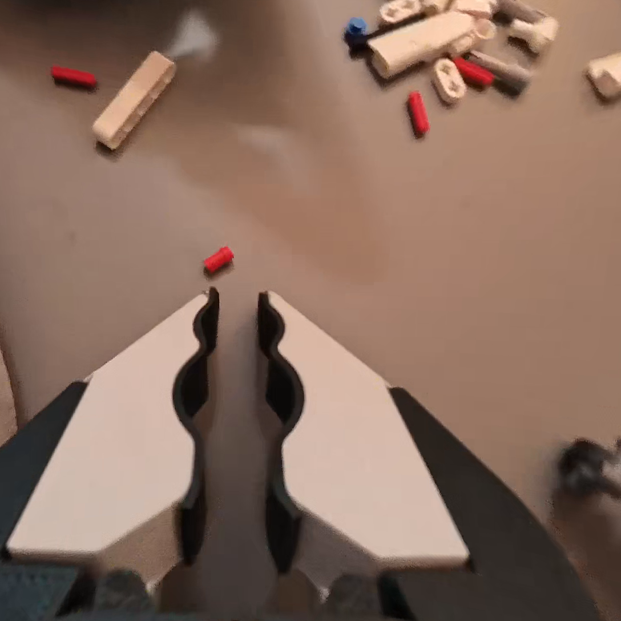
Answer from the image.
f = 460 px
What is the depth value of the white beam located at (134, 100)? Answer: 6 in
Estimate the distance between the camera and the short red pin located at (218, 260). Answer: 6 in
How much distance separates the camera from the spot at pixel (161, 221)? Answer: 6 in
